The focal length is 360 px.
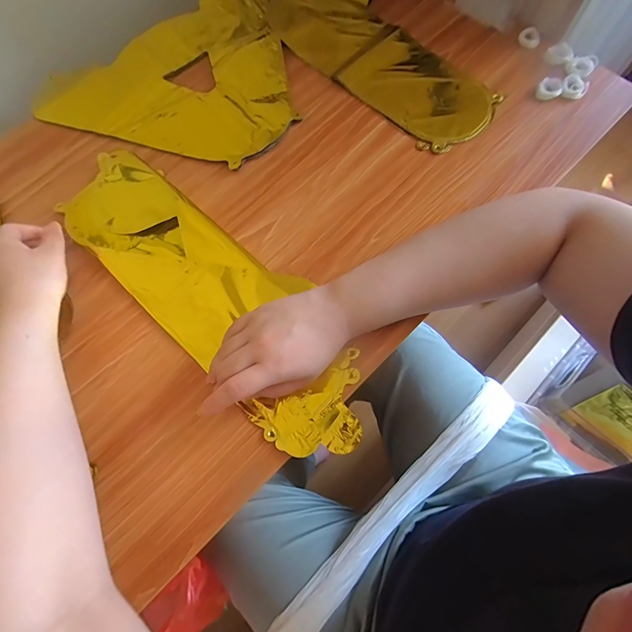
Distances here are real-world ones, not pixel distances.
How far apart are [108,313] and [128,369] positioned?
2.73 inches

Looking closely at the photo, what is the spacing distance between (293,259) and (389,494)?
0.356 m

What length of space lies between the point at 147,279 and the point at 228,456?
0.692ft

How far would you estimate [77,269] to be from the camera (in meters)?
0.402

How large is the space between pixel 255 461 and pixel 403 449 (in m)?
0.317

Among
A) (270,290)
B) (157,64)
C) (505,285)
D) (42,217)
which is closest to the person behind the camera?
(505,285)

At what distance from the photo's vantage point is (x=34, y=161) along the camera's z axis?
1.497 feet

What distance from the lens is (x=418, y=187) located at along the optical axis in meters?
0.423

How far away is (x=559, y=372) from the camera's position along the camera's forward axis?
677mm

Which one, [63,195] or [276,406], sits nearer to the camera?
[276,406]

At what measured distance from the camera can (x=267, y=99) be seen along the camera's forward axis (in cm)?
46.9

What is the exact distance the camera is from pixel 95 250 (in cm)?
40.5

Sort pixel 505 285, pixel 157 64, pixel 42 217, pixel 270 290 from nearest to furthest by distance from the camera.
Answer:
pixel 505 285 < pixel 270 290 < pixel 42 217 < pixel 157 64

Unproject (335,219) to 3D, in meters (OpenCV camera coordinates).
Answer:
(0.023, -0.113, 0.415)

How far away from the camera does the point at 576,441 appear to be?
2.105ft

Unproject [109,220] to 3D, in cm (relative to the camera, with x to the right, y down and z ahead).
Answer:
(-24.6, -11.3, 42.3)

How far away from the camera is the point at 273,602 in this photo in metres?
0.472

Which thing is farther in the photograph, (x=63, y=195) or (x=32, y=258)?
(x=63, y=195)

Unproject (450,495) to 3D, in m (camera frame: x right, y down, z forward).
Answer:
(0.185, 0.246, 0.487)

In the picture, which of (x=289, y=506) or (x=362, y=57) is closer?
(x=362, y=57)

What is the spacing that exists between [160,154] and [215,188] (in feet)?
0.302

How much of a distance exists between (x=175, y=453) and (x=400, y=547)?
328 millimetres

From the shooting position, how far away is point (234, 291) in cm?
38.5
